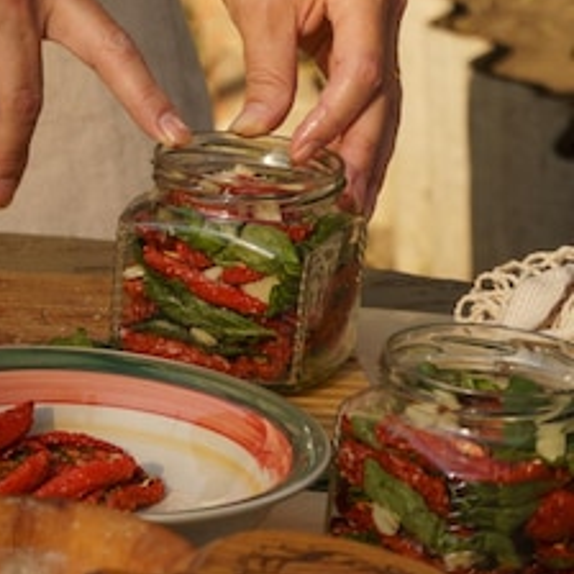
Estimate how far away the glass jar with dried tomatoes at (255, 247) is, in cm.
132.9
